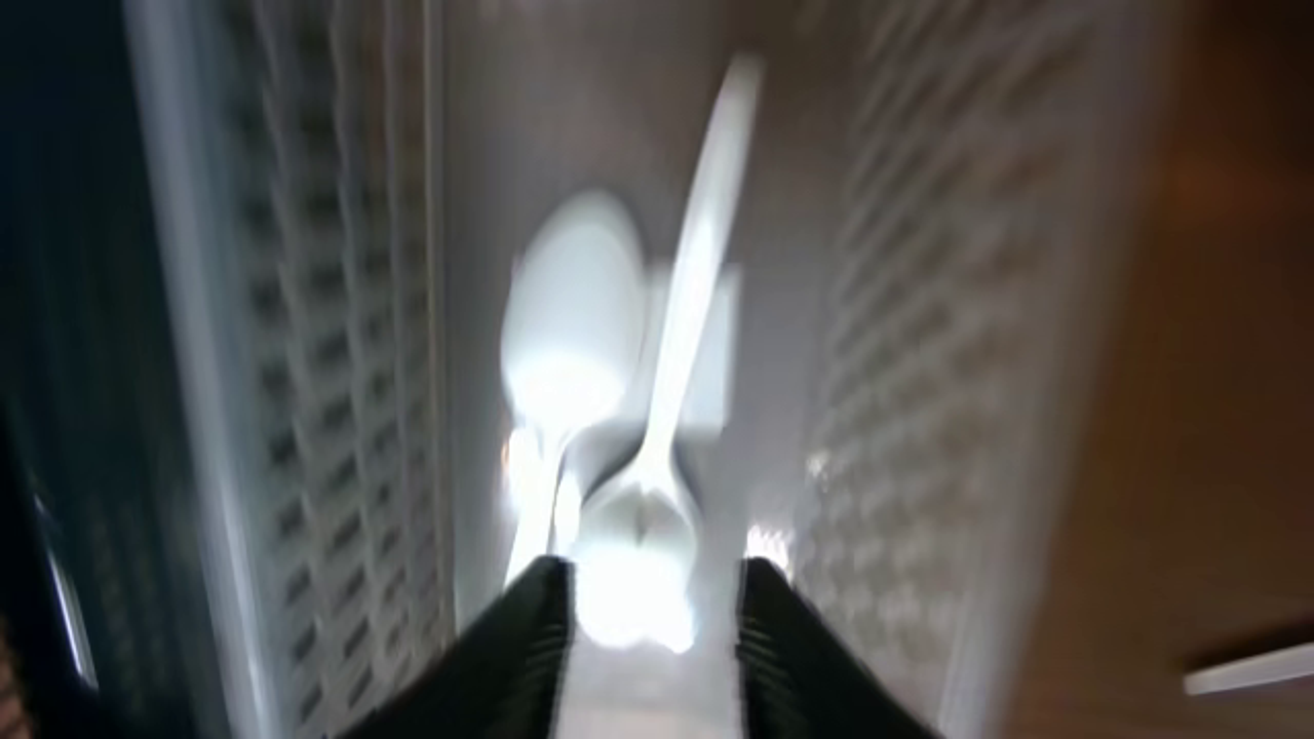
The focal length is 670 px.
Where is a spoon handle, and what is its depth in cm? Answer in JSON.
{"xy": [719, 175], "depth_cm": 16.9}
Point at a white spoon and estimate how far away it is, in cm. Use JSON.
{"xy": [641, 512], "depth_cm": 19.1}
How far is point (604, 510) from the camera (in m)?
0.192
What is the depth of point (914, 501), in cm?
19.8
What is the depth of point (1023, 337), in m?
0.182
